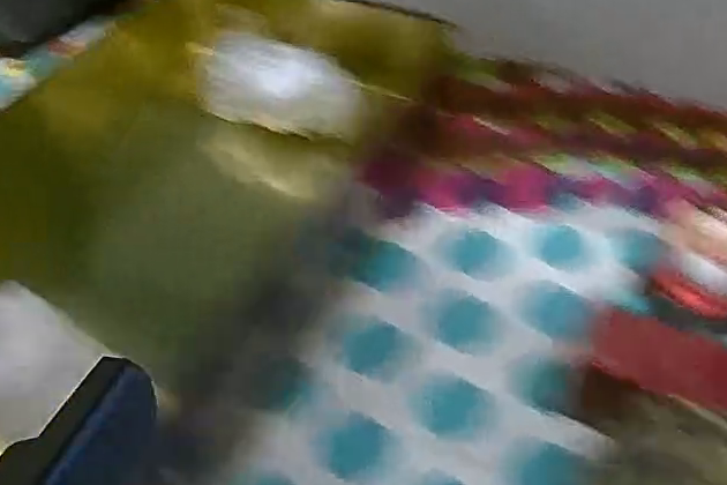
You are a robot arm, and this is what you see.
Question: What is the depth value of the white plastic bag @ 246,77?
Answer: 12.1 in

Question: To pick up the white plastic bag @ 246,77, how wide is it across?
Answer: 1.5 in

